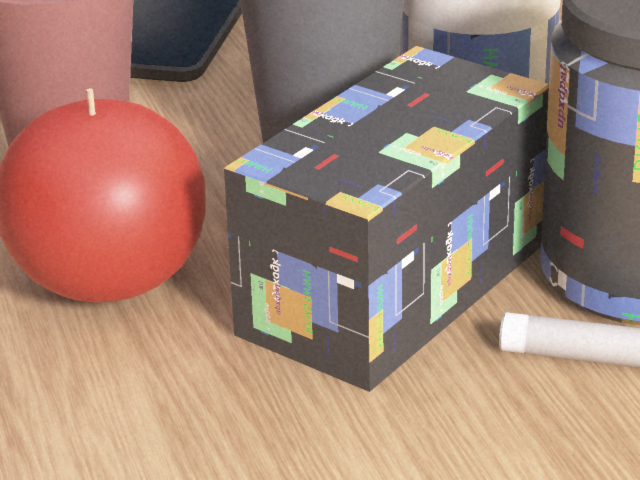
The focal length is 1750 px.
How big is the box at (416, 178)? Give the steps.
Actual span ≈ 15.4 cm
Endpoints: (234, 333), (533, 80)
Span in the image = √((533 - 234)² + (333 - 80)²) = 392 px
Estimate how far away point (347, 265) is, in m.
0.620
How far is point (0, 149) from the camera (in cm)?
81.1
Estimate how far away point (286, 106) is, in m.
0.744
